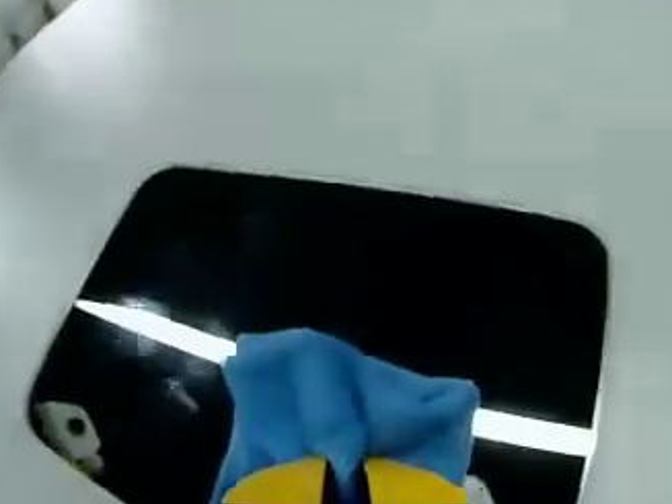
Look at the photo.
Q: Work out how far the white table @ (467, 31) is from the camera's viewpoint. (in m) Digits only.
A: 0.252
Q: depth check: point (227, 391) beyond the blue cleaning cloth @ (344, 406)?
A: yes
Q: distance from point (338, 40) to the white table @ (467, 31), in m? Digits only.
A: 0.088
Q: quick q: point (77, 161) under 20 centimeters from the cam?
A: no
